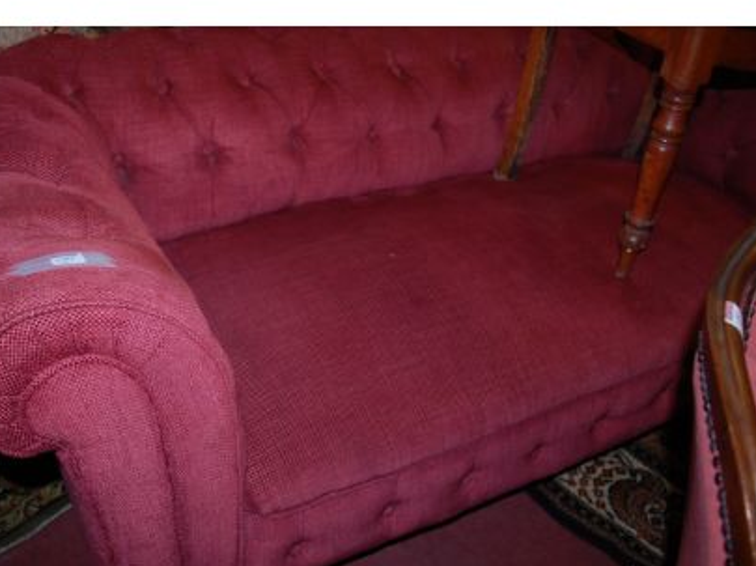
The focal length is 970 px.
the sofa base skirt depth (from camera): 1.72 m
nearest pick (the sofa seat cushion, the sofa backrest seen at column 312, row 107): the sofa seat cushion
